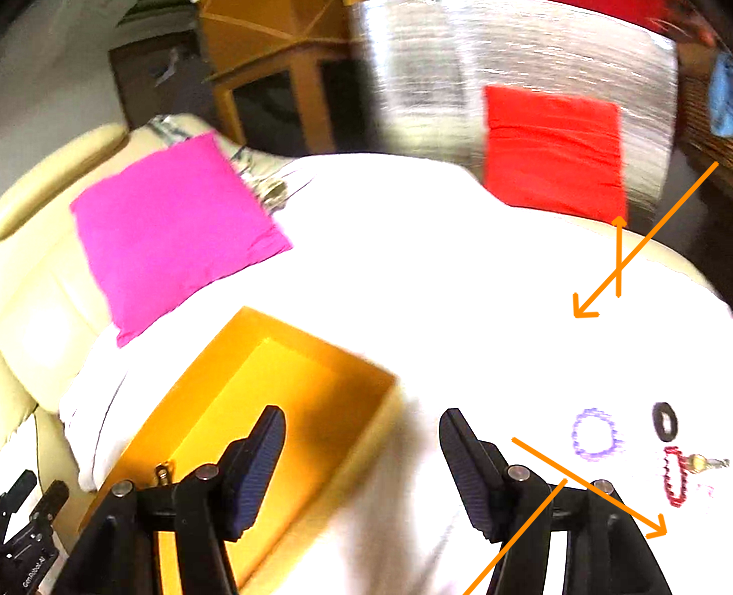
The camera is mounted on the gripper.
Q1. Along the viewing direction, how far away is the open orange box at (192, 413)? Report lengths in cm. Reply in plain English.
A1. The open orange box at (192, 413) appears at a camera distance of 29.0cm.

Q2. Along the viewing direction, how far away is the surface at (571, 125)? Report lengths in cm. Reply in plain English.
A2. As far as I can tell, the surface at (571, 125) is 59.6cm from the camera.

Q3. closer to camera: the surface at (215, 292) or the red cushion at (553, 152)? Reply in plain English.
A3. Looking at the surface at (215, 292) and the red cushion at (553, 152), what sits nearer the lens is the surface at (215, 292).

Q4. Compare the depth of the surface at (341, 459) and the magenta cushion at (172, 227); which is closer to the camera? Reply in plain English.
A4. Measured from the camera, the closer of the surface at (341, 459) and the magenta cushion at (172, 227) is the surface at (341, 459).

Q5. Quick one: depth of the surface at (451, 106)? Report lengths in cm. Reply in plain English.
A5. The surface at (451, 106) is at a depth of 81.9cm.

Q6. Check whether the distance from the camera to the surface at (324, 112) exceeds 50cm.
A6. yes

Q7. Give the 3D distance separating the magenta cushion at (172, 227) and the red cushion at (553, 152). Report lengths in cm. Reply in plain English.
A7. The Euclidean distance from the magenta cushion at (172, 227) to the red cushion at (553, 152) measures 86.6cm.

